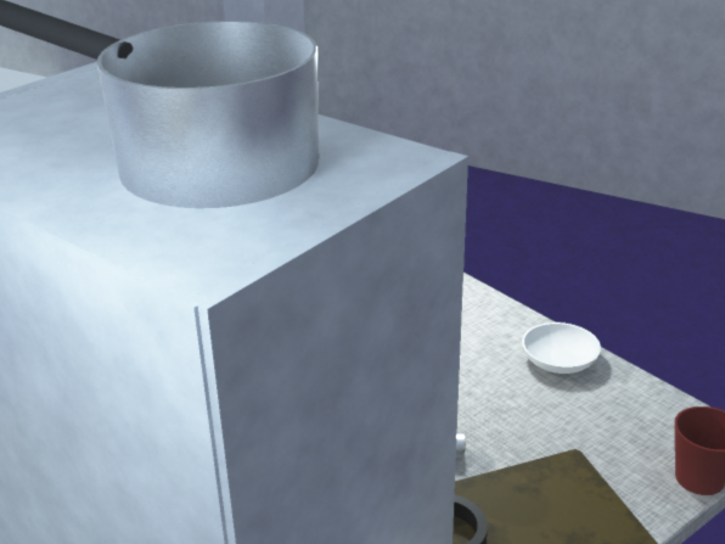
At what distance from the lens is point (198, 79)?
826 mm

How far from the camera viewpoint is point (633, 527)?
1.132 meters

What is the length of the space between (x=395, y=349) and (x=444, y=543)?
30.8 centimetres

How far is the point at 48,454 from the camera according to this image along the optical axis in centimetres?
84.9

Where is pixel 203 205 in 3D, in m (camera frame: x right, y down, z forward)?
(-0.120, -0.051, 0.711)

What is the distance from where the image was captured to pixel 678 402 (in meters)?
1.334

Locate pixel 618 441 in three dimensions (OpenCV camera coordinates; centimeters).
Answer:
(34.2, 22.6, 126.6)

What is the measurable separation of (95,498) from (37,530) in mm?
174

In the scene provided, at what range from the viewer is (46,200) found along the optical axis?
73.0cm

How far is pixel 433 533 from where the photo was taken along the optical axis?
0.968m

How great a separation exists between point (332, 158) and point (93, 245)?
21.9cm

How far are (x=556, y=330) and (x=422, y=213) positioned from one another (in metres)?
0.755

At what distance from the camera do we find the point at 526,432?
128.4 cm

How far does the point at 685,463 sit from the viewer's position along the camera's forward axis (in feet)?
3.811

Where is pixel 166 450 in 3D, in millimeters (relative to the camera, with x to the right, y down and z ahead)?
(-146, 132, 698)

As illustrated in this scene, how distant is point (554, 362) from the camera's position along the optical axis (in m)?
1.415

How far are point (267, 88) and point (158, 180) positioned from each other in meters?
0.109
